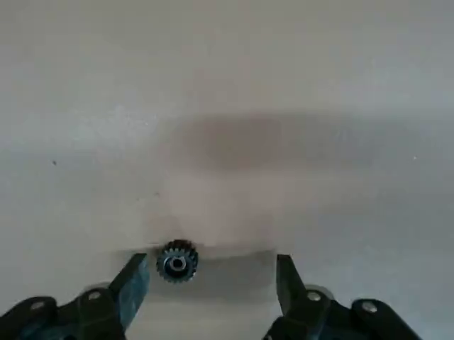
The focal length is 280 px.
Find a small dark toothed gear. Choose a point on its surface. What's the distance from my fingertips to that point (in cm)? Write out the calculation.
Where the fingertips would meet: at (213, 263), depth ~ 15.6 cm
Small dark toothed gear: at (177, 262), depth ~ 15.0 cm
Forward = object depth - fingertip depth = 15.0 - 15.6 = -0.6 cm
Right of the fingertips ~ -1.9 cm
Down from the fingertips ~ -0.2 cm
Straight-line distance = sqrt(forward**2 + right**2 + down**2) = sqrt((-0.6)**2 + (-1.9)**2 + (-0.2)**2) = 2.0 cm
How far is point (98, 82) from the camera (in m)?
0.143
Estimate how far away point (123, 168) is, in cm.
14.9
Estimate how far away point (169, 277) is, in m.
0.147
